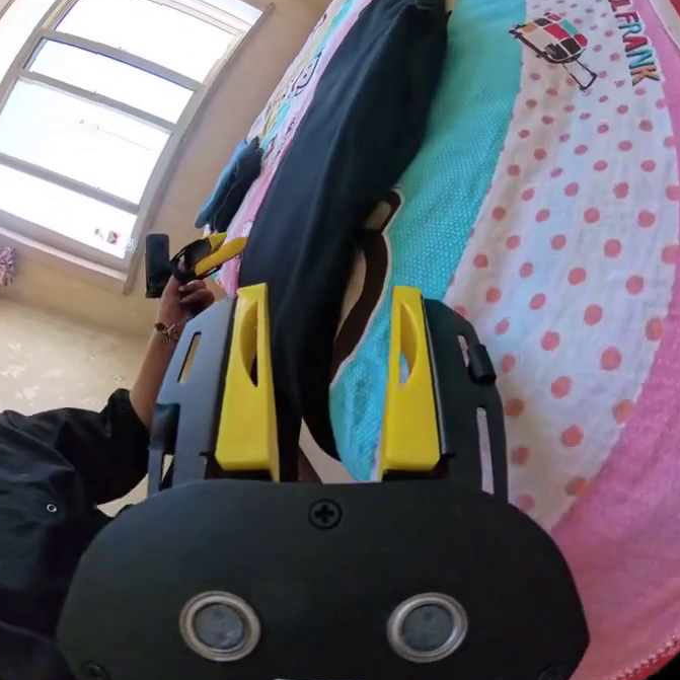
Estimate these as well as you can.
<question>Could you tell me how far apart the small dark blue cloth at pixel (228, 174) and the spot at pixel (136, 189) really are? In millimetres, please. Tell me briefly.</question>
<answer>My estimate is 1046 mm.</answer>
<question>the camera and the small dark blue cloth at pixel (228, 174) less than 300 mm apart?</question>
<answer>no</answer>
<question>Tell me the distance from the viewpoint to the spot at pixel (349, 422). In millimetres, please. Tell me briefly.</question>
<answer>Maybe 175 mm.</answer>
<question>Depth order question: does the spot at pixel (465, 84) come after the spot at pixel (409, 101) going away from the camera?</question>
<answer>no</answer>
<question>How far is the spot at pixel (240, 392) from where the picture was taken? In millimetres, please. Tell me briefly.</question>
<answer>Roughly 75 mm.</answer>
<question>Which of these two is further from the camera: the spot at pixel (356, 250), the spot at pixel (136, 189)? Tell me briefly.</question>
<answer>The spot at pixel (136, 189), I'd say.</answer>
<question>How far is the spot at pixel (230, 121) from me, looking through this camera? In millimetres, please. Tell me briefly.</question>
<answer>About 1046 mm from the camera.</answer>
